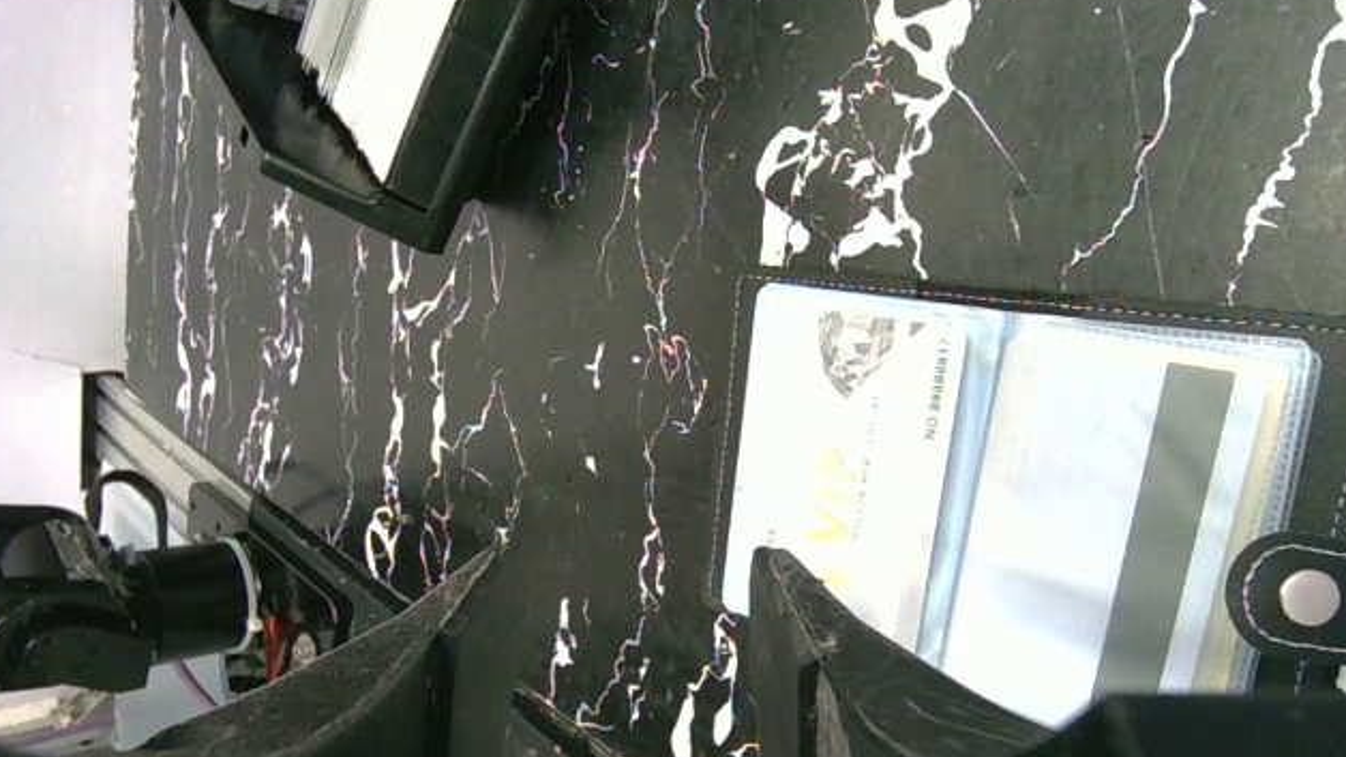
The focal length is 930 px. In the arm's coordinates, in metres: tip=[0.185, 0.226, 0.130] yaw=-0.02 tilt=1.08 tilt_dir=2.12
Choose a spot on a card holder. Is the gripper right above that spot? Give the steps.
Card holder: at (1336, 357)
Spot straight below the gripper: (954, 516)
Offset right in the picture ≈ 0.075 m
Offset up in the picture ≈ 0.036 m
Picture right, in the arm's axes = (cos(yaw), sin(yaw)) = (cos(-0.02), sin(-0.02)) = (1.000, -0.020)
Picture up, in the arm's axes = (-sin(yaw), cos(yaw)) = (0.020, 1.000)
Move = offset right * picture right + offset up * picture up = 0.075 * (1.000, -0.020) + 0.036 * (0.020, 1.000) = (0.076, 0.034) m
Target = tip + move = (0.185, 0.226) + (0.076, 0.034) = (0.261, 0.260) m
Length of the move = sqrt(0.076^2 + 0.034^2) = 0.083 m
Lined up (within 0.02 m)? 0.083 >= 0.02, so no
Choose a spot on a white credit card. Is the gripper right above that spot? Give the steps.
White credit card: at (849, 357)
Spot straight below the gripper: (954, 516)
Offset right in the picture ≈ -0.029 m
Offset up in the picture ≈ 0.039 m
Picture right, in the arm's axes = (cos(yaw), sin(yaw)) = (cos(-0.02), sin(-0.02)) = (1.000, -0.020)
Picture up, in the arm's axes = (-sin(yaw), cos(yaw)) = (0.020, 1.000)
Move = offset right * picture right + offset up * picture up = -0.029 * (1.000, -0.020) + 0.039 * (0.020, 1.000) = (-0.028, 0.040) m
Target = tip + move = (0.185, 0.226) + (-0.028, 0.040) = (0.157, 0.266) m
Length of the move = sqrt((-0.028)^2 + 0.040^2) = 0.049 m
Lined up (within 0.02 m)? 0.049 >= 0.02, so no
